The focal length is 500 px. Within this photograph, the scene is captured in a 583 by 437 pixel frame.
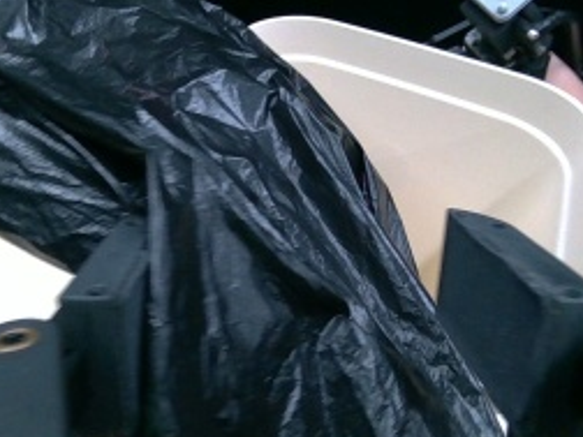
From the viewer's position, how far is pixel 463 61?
0.252 m

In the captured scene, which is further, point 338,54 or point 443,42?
point 443,42

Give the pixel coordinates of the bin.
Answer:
(473,142)

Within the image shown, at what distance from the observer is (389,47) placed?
0.261 meters

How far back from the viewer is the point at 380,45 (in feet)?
0.861

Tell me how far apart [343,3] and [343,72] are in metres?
0.993

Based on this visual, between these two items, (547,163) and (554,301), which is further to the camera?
(547,163)

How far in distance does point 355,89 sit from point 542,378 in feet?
0.738

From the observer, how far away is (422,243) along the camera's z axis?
0.319 m

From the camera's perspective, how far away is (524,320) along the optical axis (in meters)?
0.076

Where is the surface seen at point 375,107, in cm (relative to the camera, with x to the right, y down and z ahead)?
(4.6, -6.1, 27.8)

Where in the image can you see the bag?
[276,292]

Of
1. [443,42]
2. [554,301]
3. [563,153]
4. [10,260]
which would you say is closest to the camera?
[554,301]

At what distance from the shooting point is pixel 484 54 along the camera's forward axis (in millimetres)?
369

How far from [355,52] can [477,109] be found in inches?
2.75

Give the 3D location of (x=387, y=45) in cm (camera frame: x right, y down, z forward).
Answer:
(4.9, -8.9, 26.1)

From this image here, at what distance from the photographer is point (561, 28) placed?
0.358 m

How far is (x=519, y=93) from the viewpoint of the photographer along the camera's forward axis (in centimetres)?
24.9
